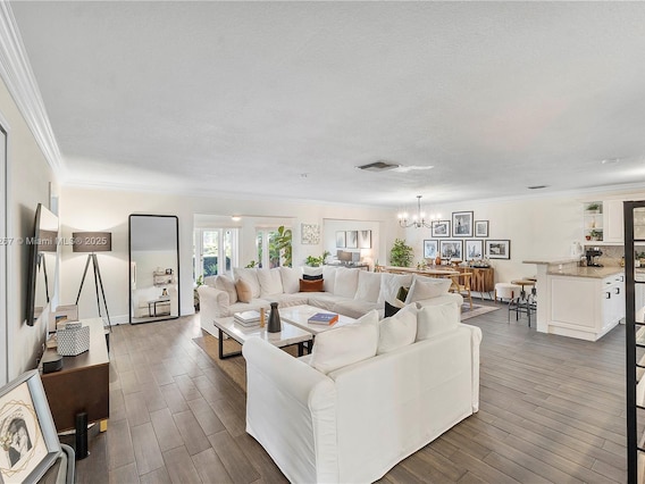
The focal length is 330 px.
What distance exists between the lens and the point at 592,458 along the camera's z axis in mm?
2163

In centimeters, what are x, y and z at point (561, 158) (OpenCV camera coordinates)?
(289, -101, 396)

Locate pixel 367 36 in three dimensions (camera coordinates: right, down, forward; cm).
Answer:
(22, -99, 159)

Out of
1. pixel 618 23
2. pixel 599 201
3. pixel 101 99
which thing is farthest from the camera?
pixel 599 201

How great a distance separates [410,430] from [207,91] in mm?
2625

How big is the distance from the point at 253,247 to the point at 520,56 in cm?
665

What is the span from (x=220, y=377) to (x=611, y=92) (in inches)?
161

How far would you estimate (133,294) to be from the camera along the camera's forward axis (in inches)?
226

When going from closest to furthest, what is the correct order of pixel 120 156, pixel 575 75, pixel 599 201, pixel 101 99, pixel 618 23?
pixel 618 23 < pixel 575 75 < pixel 101 99 < pixel 120 156 < pixel 599 201

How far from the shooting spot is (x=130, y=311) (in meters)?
5.71

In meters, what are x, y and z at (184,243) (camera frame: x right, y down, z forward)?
(-2.61, 0.03, 6.24)

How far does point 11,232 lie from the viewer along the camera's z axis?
2002 mm

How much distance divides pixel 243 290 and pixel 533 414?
3924 mm

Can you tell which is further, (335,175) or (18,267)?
(335,175)

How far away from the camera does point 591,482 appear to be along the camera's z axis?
6.41ft

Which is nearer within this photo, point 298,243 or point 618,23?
point 618,23

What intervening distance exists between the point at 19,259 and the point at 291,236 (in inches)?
226

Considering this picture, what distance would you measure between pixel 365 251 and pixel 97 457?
933 cm

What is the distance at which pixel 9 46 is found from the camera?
5.40 ft

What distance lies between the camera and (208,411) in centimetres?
279

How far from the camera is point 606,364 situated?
3.80m

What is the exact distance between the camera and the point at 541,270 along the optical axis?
17.0 ft

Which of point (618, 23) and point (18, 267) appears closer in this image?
point (618, 23)
